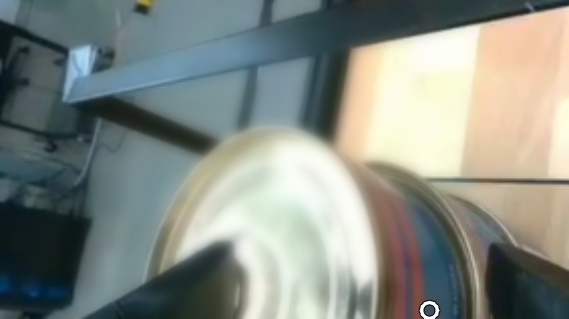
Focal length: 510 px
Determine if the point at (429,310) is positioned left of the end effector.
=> no
